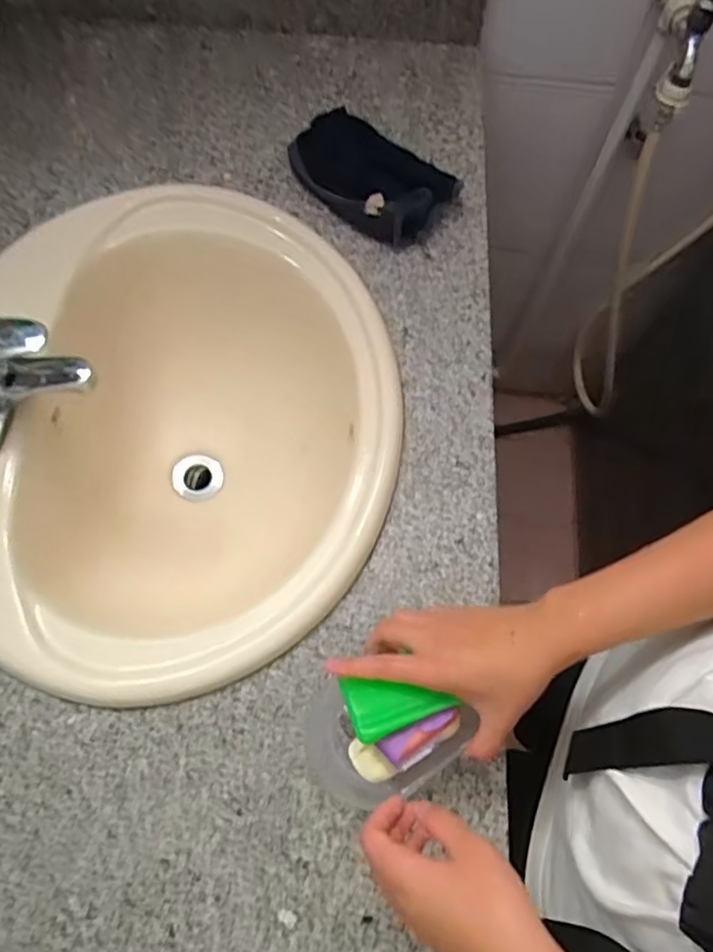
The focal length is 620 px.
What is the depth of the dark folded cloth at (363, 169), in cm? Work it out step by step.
Edge pixels: (297, 134), (439, 221)
Actual size: about 18.2 cm
Size in pixels = sqrt((439 - 297)^2 + (221 - 134)^2) = 167 px
Distance = focal length * actual size / size in pixels = 620 * 18.2 / 167 = 67.6 cm
